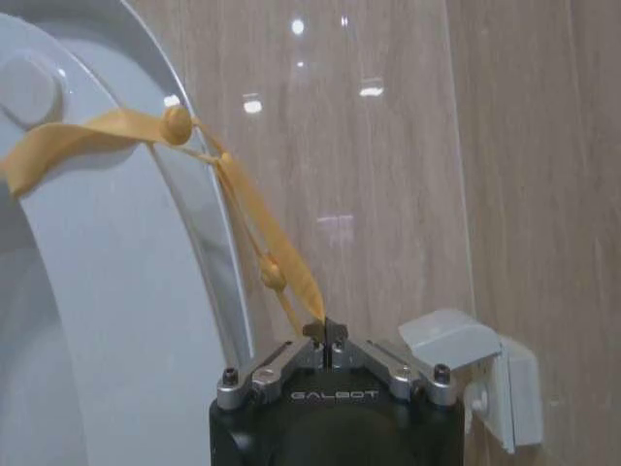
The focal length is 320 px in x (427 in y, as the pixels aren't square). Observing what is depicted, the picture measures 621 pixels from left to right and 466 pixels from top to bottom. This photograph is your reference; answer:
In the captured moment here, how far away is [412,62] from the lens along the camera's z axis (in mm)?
567

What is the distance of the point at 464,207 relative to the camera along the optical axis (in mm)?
556

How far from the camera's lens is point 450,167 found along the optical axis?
1.840 ft

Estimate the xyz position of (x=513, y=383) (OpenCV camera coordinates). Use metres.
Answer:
(0.236, 0.132, 0.373)

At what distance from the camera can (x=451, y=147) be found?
0.561 metres

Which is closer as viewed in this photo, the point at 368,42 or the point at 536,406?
the point at 536,406

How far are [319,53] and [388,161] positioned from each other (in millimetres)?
193

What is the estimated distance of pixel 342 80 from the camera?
1.875 ft

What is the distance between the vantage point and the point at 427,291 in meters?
0.560

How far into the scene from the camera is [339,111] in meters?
0.571

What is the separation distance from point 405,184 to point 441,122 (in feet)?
0.344

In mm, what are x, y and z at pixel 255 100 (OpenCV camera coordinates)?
(-109, -186, 573)

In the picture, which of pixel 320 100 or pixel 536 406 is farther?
pixel 320 100

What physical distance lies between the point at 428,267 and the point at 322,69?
0.328m

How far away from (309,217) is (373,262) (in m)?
0.130

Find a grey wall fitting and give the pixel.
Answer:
(484, 380)

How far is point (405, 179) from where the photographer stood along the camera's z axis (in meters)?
0.565

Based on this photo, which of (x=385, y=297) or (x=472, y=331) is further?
(x=385, y=297)
